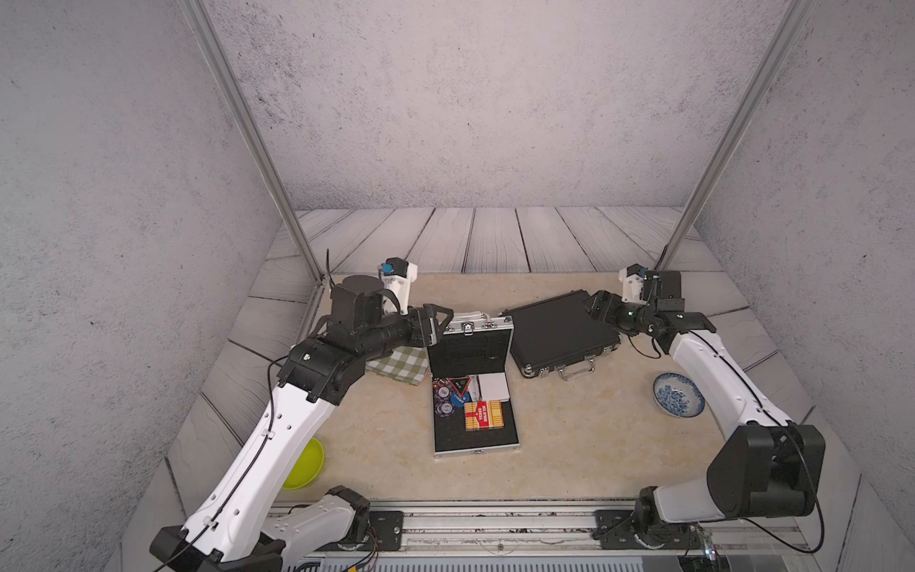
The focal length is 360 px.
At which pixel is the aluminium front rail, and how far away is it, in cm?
(488, 532), 75.7 cm
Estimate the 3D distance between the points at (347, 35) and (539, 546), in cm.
113.4
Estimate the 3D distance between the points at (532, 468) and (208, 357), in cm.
74.9
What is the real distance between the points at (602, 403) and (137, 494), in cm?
96.1
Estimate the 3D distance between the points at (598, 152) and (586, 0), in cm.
33.1
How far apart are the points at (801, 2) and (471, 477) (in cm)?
117.3
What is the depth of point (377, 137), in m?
0.922
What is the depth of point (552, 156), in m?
0.957
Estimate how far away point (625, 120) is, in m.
0.888
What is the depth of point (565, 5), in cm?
72.2
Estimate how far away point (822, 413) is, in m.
0.696
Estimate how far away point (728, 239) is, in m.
0.940
